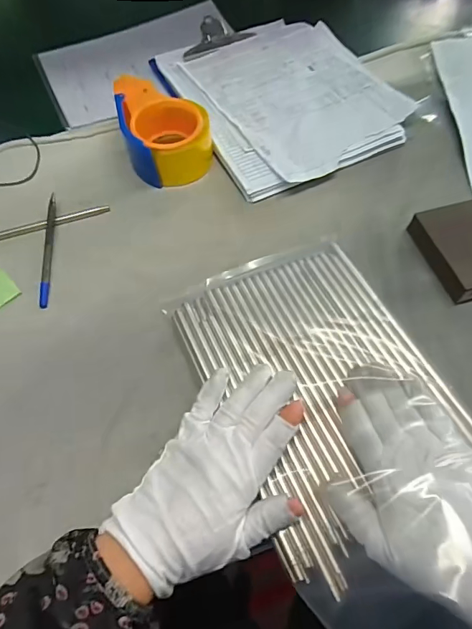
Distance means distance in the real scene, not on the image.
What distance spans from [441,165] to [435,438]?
34.5 centimetres

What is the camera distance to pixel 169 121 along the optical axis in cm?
46.4

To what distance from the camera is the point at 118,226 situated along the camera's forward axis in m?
0.44

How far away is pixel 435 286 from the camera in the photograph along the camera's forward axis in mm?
390

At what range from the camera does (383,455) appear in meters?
0.28

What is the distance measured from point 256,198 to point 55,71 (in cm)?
40.9

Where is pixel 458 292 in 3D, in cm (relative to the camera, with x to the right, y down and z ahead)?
(20.5, -2.0, 37.3)

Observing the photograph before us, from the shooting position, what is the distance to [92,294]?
40.4cm

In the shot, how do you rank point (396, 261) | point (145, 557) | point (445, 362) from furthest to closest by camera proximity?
point (396, 261) > point (445, 362) > point (145, 557)

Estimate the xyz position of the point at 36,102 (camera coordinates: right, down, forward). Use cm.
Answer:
(-33.4, -35.5, 67.6)

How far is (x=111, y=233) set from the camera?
1.444 feet

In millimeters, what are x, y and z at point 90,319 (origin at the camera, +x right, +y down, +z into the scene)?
(-141, 5, 393)

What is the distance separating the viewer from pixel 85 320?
0.39 meters

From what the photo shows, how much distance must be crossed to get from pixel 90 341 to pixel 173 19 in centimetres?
58.2

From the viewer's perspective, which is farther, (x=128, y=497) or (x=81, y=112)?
(x=81, y=112)

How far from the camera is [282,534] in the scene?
0.28 meters

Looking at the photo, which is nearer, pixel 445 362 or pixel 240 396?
pixel 240 396

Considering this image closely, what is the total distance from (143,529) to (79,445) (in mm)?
104

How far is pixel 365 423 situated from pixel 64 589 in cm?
21.7

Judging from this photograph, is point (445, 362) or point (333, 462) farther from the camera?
point (445, 362)

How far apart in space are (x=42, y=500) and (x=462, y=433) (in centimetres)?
31.7

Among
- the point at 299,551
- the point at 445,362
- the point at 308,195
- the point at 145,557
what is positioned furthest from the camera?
the point at 308,195

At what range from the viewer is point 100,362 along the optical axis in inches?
14.54
